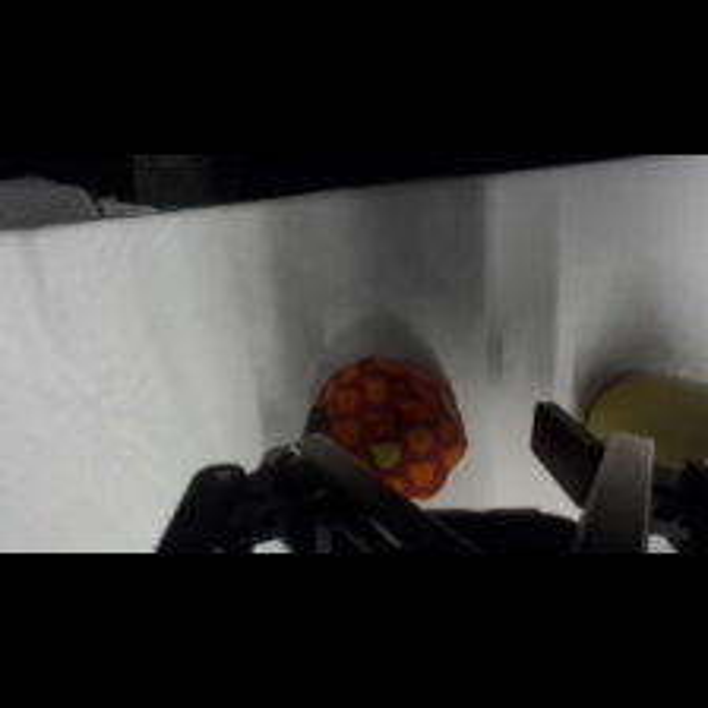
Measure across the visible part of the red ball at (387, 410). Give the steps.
Physical size ≈ 6.3 cm
Endpoints: (338, 371), (454, 464)
Apparent size = √((454 − 338)² + (464 − 371)²) = 149 px
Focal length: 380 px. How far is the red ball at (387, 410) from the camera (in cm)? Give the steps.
Distance = focal length × physical size / apparent size = 380 × 6.3 / 149 = 16.1 cm
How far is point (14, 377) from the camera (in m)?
0.19
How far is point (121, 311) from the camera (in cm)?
18.7
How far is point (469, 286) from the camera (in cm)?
18.9
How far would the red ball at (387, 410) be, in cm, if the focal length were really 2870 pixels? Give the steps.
Distance = focal length × physical size / apparent size = 2870 × 6.3 / 149 = 121.3 cm
